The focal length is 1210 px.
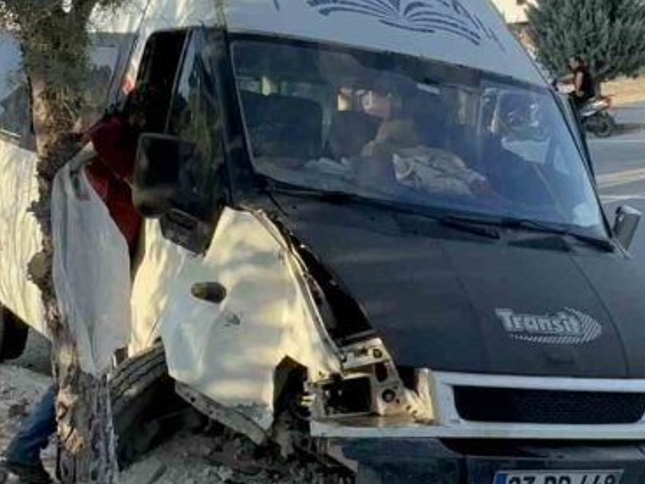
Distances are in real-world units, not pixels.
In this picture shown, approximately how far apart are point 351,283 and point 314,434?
531mm

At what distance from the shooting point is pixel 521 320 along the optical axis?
14.2ft

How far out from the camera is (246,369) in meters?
4.44

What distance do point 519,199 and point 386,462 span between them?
1.62 m

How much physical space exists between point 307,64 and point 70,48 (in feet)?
7.45

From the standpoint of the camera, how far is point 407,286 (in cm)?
431

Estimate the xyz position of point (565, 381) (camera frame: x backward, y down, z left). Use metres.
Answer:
(-4.25, 0.50, -0.86)

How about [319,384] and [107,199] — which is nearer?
[319,384]

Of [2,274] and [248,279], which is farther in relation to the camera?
[2,274]

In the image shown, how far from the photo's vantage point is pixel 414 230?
4.73 m

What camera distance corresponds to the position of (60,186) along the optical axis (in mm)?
3169

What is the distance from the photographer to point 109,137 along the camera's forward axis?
17.0 feet

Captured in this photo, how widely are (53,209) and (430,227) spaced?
1.97 meters

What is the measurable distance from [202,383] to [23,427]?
1101mm

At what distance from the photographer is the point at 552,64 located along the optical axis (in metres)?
32.7

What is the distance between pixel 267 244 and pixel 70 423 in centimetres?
137

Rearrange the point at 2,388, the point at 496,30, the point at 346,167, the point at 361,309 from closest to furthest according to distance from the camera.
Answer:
the point at 361,309 < the point at 346,167 < the point at 496,30 < the point at 2,388

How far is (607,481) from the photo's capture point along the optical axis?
4311mm

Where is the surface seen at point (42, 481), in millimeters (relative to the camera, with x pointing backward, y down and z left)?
(-5289, 1006, 1170)

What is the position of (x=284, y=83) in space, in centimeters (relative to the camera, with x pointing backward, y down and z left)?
(-519, -68, 16)

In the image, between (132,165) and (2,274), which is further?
(2,274)

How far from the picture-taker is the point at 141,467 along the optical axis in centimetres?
514

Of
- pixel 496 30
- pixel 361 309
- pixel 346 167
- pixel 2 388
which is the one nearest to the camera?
pixel 361 309
